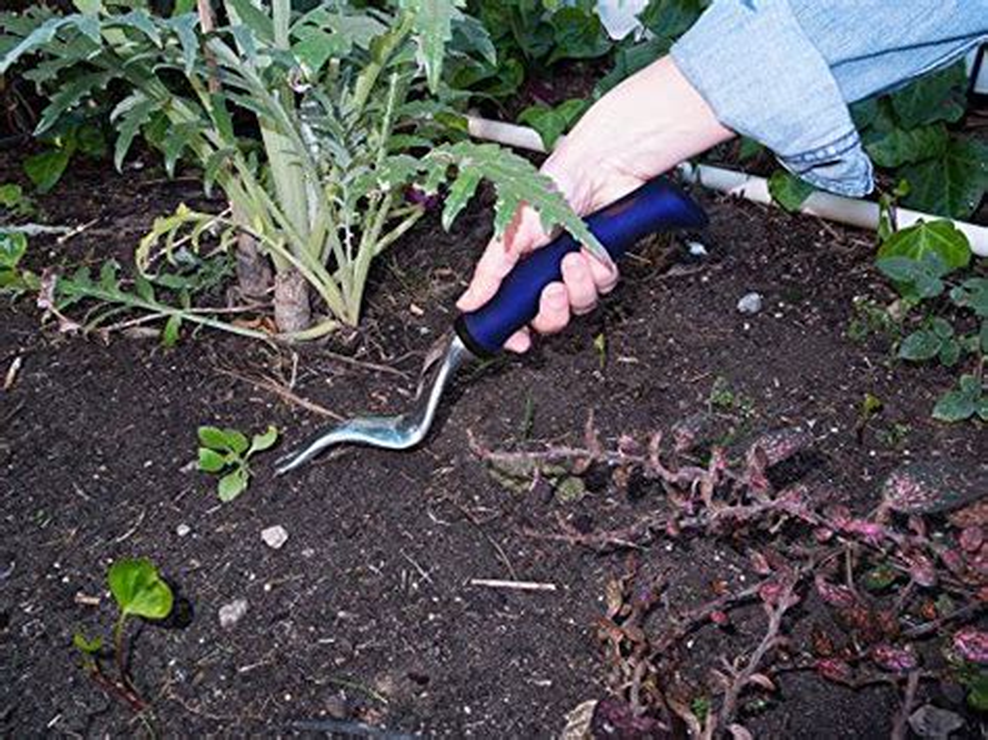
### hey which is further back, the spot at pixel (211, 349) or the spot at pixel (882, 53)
the spot at pixel (211, 349)

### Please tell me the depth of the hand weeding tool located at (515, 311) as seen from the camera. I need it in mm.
1017mm

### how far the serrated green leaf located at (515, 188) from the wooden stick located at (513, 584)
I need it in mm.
230mm

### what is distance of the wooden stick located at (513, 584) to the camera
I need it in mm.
1023mm

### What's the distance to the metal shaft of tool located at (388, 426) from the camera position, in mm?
1087mm

